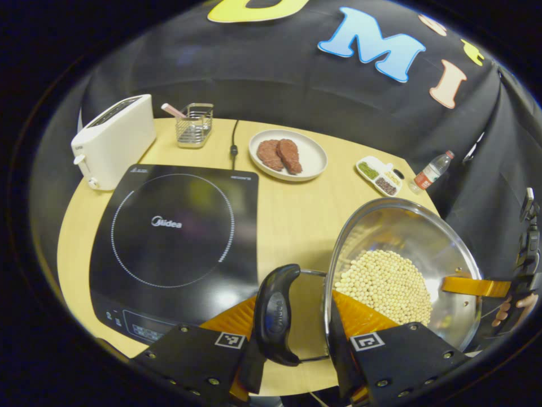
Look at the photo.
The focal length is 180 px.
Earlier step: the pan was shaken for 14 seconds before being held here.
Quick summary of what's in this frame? A gripper works over a light wooden table with kitchen items on it, set against a dark cloth backdrop with colourful letters.
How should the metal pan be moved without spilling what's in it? Grip it firmly by the handle and keep it level while moving slowly.
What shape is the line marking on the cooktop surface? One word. Circle
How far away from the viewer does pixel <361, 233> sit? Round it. I'd estimate 0.19m.
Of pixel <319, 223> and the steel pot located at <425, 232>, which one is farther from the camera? Pixel <319, 223>, I'd say.
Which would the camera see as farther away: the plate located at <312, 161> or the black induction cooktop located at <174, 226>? The farther one is the plate.
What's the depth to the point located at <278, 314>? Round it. It's about 0.09m away.
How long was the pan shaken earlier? It was shaken for 14 seconds.
